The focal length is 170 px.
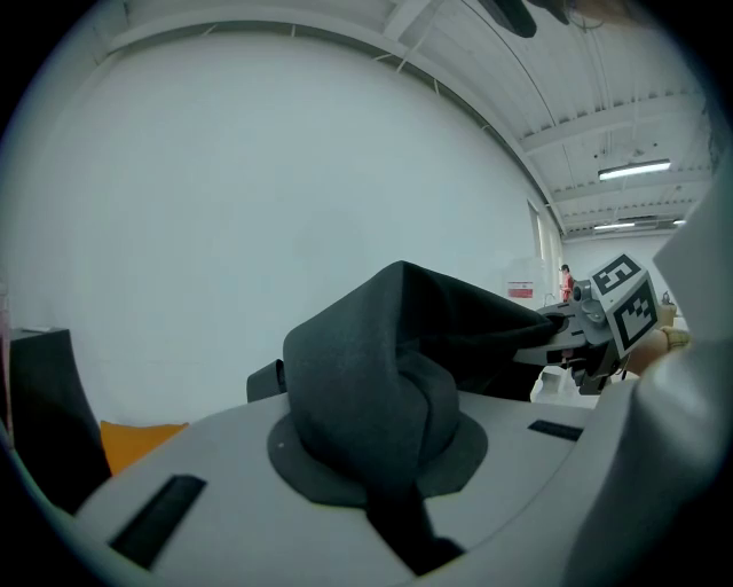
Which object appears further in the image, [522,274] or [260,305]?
[522,274]

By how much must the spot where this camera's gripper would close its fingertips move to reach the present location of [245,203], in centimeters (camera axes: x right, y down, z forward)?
(-37.1, -32.1, 31.5)

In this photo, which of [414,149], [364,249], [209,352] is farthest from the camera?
[414,149]

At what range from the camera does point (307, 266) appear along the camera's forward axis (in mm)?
510

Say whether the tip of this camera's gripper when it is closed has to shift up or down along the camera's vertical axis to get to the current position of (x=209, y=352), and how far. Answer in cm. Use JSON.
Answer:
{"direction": "down", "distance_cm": 12.0}

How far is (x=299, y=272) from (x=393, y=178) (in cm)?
55.3

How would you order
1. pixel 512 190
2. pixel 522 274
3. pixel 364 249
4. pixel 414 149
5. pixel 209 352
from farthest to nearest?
pixel 512 190 → pixel 522 274 → pixel 414 149 → pixel 364 249 → pixel 209 352

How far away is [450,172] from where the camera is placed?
81.8 cm

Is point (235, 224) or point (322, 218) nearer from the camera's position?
point (235, 224)

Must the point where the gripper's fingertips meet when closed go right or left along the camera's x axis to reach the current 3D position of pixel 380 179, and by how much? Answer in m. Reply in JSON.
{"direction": "right", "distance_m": 0.051}

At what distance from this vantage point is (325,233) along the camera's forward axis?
0.535 metres

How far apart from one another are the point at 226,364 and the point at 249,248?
344 millimetres

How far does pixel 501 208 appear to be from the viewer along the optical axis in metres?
1.070

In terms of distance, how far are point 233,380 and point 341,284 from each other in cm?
45.1

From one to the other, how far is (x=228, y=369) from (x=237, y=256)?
0.332 meters

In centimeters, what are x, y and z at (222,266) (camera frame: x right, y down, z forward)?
(-40.4, -7.2, 40.1)

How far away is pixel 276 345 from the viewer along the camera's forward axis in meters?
0.465

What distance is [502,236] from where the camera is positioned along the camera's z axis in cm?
104.2

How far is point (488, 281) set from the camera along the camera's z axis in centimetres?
93.6

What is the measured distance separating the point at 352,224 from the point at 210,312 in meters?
0.522

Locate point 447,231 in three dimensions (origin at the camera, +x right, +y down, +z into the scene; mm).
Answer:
(398, -301, 777)

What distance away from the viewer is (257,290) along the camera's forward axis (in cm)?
44.5

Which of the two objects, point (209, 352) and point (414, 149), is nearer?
point (209, 352)

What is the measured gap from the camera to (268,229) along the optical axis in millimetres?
458

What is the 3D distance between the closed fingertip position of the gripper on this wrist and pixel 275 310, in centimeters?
44.9

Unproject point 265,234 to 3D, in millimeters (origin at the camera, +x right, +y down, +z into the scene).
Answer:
(-299, -171, 454)

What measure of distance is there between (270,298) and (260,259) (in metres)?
0.117
